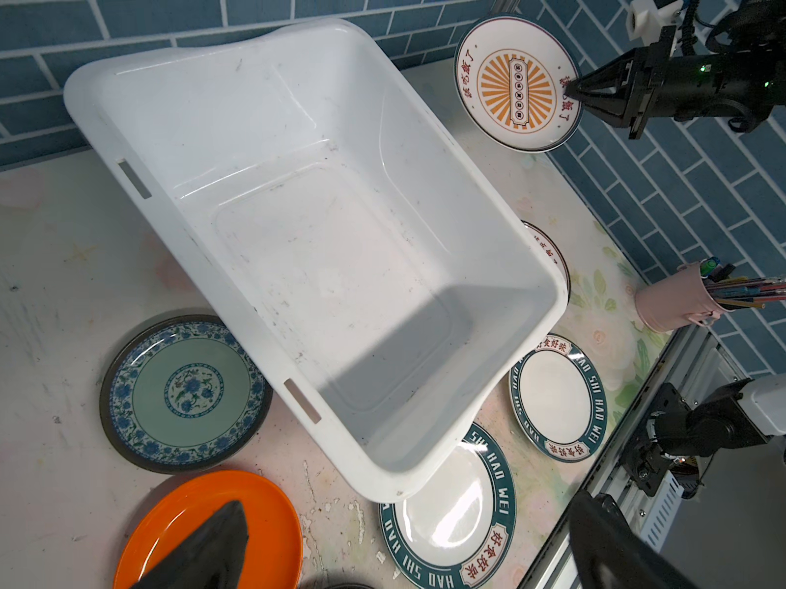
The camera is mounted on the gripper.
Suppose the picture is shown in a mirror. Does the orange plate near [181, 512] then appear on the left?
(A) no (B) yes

A

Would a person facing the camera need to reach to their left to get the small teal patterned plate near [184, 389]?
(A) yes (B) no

B

